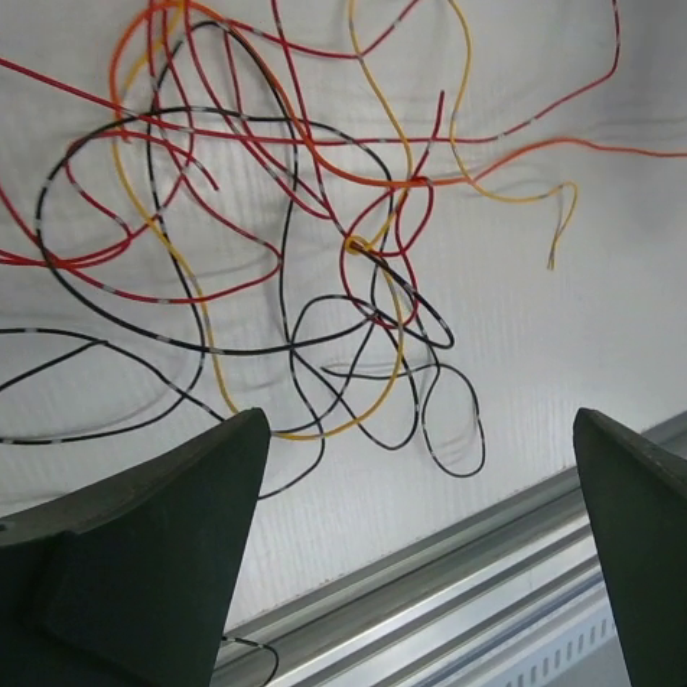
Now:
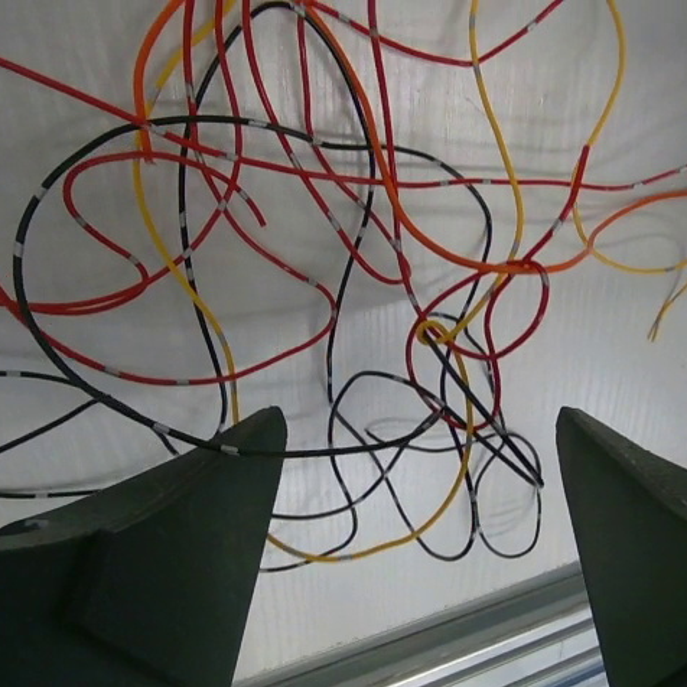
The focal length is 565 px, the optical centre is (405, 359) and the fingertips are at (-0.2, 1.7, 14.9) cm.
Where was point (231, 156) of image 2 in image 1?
[186, 129]
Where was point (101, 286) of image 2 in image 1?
[97, 244]
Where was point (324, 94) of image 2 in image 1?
[249, 89]
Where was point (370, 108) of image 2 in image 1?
[286, 94]
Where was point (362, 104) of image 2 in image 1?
[279, 92]
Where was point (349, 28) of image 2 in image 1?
[262, 38]
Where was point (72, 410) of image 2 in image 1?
[80, 353]
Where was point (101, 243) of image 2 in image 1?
[94, 206]
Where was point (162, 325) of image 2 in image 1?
[146, 272]
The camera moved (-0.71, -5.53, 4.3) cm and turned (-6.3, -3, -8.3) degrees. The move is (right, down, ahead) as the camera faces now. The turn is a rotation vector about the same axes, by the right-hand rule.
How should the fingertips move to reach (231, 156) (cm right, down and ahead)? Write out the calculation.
Match in image 1: (186, 129)
Lens distortion: small
With the camera's turn undone = (186, 129) rotated by (6.3, 3, 8.3) degrees = (249, 29)
Parallax in y = 29 - 156 = -127 px
Pixels from centre = 29 - 359 = -330 px
Depth = (focal length * move down - pixels from centre * move ahead) / parallax = (565 * (-5.53) - (-330) * 4.3) / (-127) = (-3124.45 - (-1419)) / (-127) = -1705.45 / (-127) = 13.4 cm
Right of the camera = (x - centre x) * depth / focal length = (231 - 405) * 13.4 / 565 = -4.1 cm
Down from the camera = (y - centre y) * depth / focal length = (156 - 359) * 13.4 / 565 = -4.8 cm
From the fingertips = (right, down, depth) - fingertips = (-4.1, -4.8, 13.4) - (-0.2, 1.7, 14.9) = (-3.9, -6.5, -1.5) cm
Would the fingertips close on that exact spot? no
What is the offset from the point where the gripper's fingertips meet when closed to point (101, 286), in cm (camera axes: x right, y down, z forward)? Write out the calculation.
Match in image 1: (97, 244)
Lens distortion: small
With the camera's turn undone = (97, 244) rotated by (6.3, 3, 8.3) degrees = (149, 140)
Parallax in y = 140 - 286 = -146 px
Pixels from centre = 140 - 359 = -219 px
Depth = (focal length * move down - pixels from centre * move ahead) / parallax = (565 * (-5.53) - (-219) * 4.3) / (-146) = (-3124.45 - (-941.7)) / (-146) = -2182.75 / (-146) = 15.0 cm
Right of the camera = (x - centre x) * depth / focal length = (101 - 405) * 15.0 / 565 = -8.1 cm
Down from the camera = (y - centre y) * depth / focal length = (286 - 359) * 15.0 / 565 = -1.9 cm
From the fingertips = (right, down, depth) - fingertips = (-8.1, -1.9, 15.0) - (-0.2, 1.7, 14.9) = (-7.9, -3.6, 0.1) cm
Would the fingertips close on that exact spot? no
